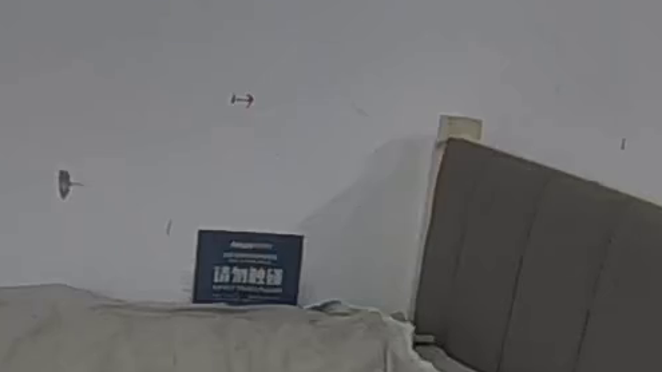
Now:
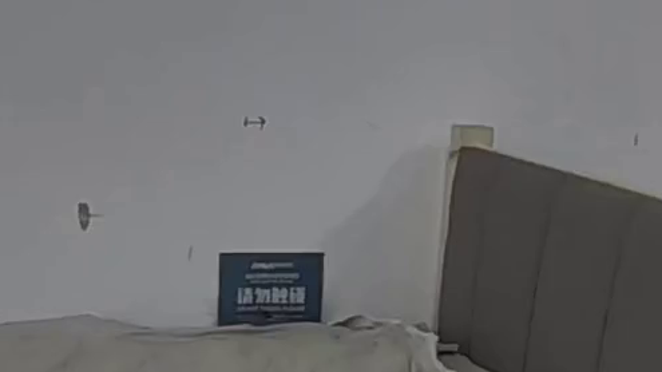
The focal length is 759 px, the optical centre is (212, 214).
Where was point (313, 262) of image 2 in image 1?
[292, 245]
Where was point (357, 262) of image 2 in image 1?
[336, 247]
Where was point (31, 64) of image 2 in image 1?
[20, 28]
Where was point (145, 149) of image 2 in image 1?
[130, 120]
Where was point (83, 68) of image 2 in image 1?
[73, 35]
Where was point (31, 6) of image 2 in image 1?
out of view
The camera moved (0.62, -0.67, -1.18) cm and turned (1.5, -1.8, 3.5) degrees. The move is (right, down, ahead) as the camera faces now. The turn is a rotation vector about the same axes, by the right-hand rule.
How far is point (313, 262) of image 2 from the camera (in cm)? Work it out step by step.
In image 1: (292, 245)
Lens distortion: small
Without the rotation = (292, 245) rotated by (-1.5, 1.8, -3.5) degrees = (319, 259)
Parallax in x = 319 − 313 = 6 px, too small to triangulate
Depth by eye ≈ 125.8 cm
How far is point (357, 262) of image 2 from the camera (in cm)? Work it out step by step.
In image 1: (336, 247)
Lens distortion: small
Without the rotation = (336, 247) rotated by (-1.5, 1.8, -3.5) degrees = (363, 259)
Parallax in x = 363 − 357 = 6 px, too small to triangulate
Depth by eye ≈ 126.8 cm
